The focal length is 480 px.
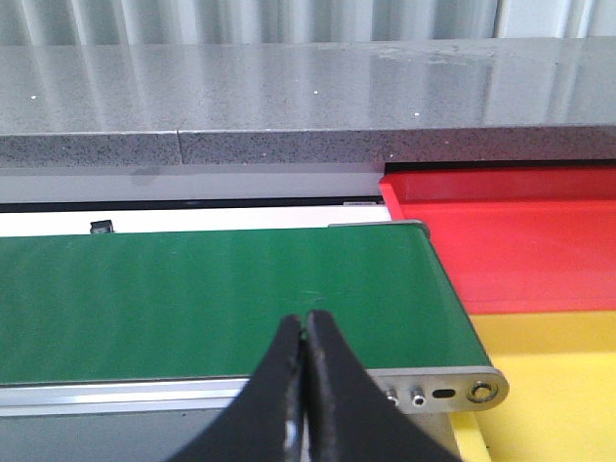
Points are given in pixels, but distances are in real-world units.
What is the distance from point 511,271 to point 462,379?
0.222m

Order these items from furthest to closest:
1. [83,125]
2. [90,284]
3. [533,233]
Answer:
[83,125]
[533,233]
[90,284]

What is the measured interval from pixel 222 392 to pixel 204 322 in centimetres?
4.8

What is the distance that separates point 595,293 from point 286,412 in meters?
0.411

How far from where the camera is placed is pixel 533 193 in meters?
0.550

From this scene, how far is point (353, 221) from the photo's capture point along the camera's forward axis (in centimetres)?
52.7

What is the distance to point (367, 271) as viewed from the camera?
32.3 cm

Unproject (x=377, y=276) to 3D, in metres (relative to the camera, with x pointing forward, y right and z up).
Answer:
(0.318, 0.046, -0.030)

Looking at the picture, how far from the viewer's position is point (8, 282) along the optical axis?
0.318 metres

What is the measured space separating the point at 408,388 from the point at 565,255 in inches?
11.39

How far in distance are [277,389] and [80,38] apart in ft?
3.401

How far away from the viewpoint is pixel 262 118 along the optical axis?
53.9 cm

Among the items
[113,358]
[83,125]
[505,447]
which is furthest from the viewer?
[83,125]

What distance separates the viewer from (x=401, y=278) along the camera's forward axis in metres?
0.315

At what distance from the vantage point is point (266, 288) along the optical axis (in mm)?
309

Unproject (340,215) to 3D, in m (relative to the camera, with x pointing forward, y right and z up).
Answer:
(0.538, 0.036, 0.018)

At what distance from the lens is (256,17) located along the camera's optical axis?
915mm

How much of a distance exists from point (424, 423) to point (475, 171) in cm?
34.5

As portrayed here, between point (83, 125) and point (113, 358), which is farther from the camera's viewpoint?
point (83, 125)

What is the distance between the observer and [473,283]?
421mm

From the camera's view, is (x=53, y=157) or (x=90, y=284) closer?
(x=90, y=284)

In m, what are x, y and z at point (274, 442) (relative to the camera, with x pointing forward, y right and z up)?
(0.065, -0.004, -0.028)

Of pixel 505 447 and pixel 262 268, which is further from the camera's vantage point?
pixel 262 268
